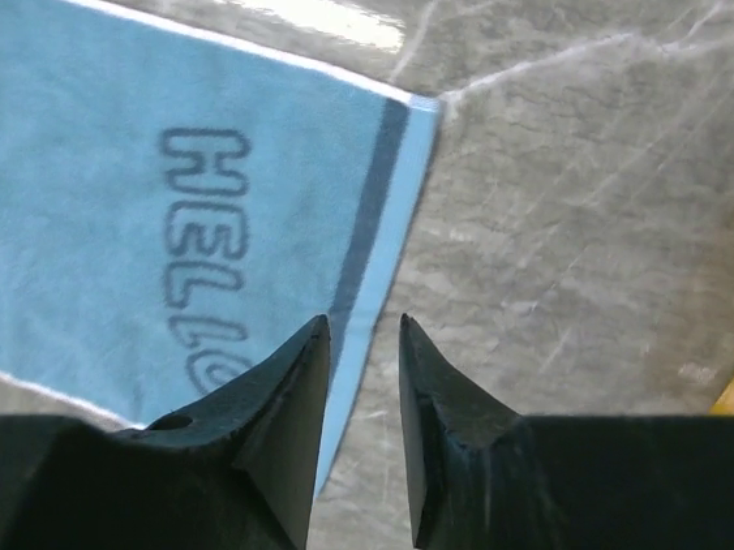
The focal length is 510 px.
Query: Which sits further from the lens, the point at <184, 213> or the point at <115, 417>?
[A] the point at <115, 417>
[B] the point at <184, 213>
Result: A
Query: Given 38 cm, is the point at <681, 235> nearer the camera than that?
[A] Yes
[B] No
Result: A
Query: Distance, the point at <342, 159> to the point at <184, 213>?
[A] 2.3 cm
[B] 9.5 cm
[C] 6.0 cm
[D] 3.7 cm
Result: B
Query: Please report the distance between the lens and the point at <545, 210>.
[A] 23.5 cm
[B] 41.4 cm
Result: A
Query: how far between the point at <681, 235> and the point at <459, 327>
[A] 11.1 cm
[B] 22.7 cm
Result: A
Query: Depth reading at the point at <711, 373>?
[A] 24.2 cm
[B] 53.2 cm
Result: A
